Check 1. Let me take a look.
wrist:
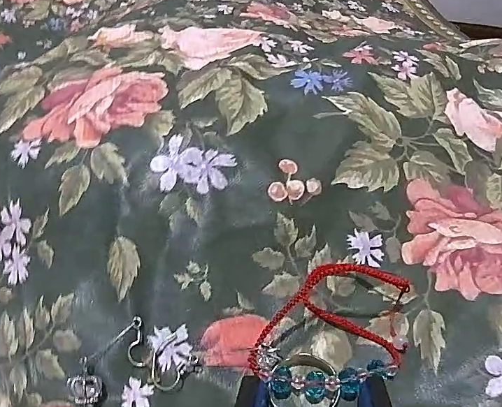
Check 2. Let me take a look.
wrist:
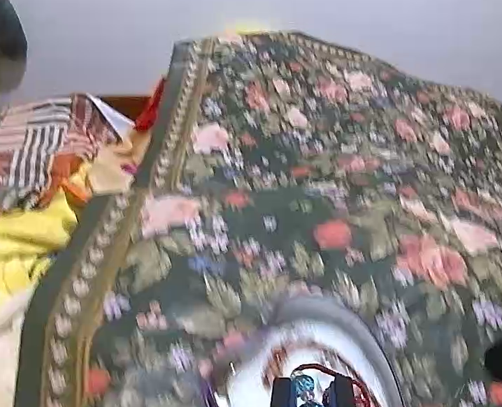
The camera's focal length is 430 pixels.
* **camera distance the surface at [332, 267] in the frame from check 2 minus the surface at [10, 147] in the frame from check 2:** -56.4 cm
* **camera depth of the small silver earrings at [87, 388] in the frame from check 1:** 11.3 cm
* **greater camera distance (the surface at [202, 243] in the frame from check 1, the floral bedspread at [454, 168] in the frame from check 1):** The floral bedspread at [454, 168] in the frame from check 1
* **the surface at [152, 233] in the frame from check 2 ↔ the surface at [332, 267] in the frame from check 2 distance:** 13.6 cm
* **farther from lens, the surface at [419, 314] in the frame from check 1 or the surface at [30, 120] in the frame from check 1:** The surface at [30, 120] in the frame from check 1
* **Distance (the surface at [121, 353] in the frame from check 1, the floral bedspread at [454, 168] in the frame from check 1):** 14.4 cm
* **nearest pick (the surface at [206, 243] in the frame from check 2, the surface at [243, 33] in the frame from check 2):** The surface at [206, 243] in the frame from check 2
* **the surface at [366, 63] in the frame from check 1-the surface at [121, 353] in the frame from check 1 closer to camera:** The surface at [121, 353] in the frame from check 1
